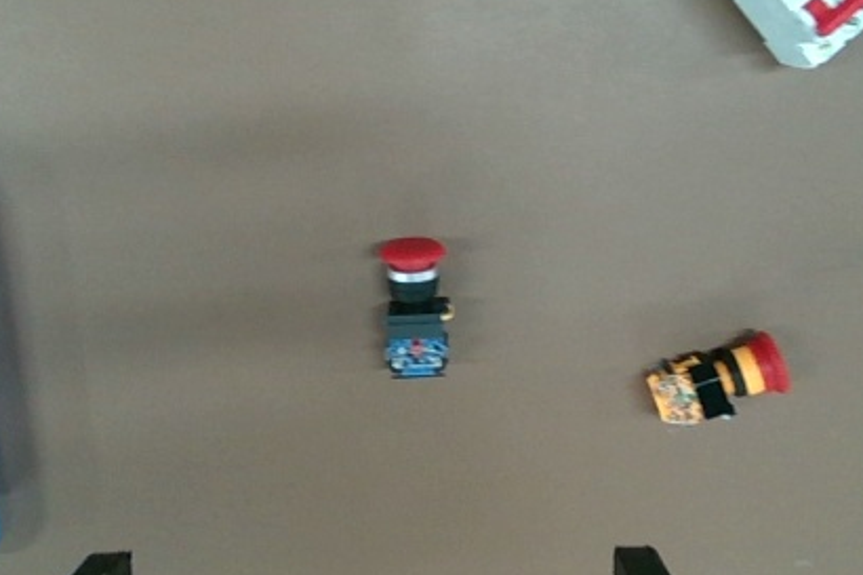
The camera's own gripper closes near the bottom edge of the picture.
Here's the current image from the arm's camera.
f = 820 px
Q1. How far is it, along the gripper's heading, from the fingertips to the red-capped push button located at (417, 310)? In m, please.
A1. Close to 0.311 m.

